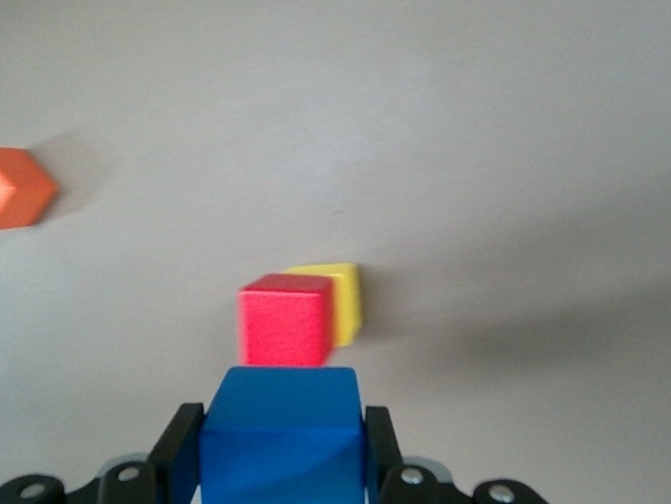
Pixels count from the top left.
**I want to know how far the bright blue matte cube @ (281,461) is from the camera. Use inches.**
about 5.9 in

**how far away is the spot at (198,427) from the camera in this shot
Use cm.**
about 14.7 cm

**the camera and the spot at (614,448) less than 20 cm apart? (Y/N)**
N

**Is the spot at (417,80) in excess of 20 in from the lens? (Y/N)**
N

